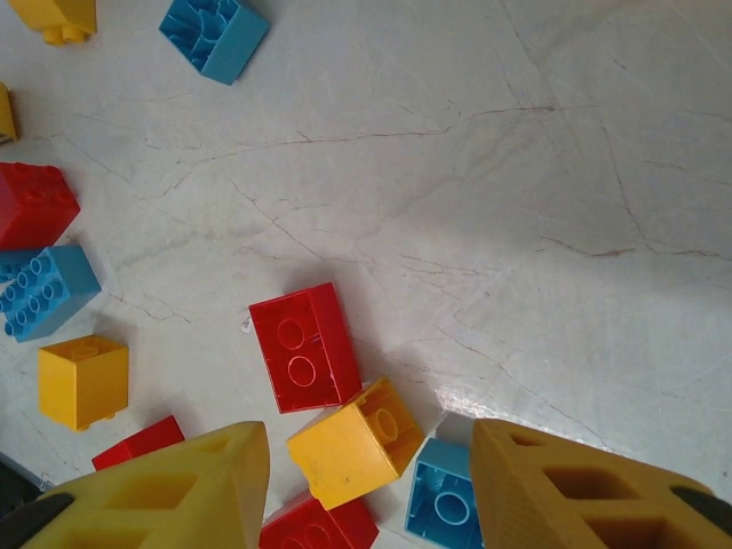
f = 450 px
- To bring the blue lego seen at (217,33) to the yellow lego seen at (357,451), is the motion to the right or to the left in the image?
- Right.
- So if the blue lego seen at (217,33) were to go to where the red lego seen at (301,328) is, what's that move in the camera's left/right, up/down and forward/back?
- Right: 1.5 inches, down: 5.0 inches, back: 0.5 inches.
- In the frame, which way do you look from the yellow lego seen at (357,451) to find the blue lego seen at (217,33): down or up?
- Up.
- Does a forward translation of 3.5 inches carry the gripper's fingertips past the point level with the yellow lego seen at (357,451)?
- Yes.
